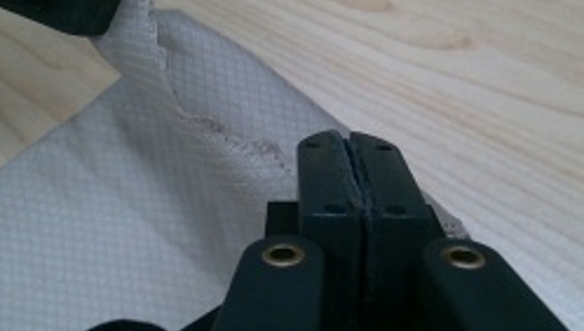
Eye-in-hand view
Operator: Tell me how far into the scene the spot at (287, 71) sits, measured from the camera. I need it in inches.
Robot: About 7.1 inches
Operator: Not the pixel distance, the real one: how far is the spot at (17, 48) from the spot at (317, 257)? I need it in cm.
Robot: About 18.4 centimetres
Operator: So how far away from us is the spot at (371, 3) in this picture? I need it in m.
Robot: About 0.195 metres
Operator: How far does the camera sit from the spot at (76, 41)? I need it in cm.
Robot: About 20.2 centimetres
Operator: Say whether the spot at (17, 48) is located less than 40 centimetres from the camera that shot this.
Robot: Yes
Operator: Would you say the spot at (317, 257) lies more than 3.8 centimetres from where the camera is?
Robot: Yes
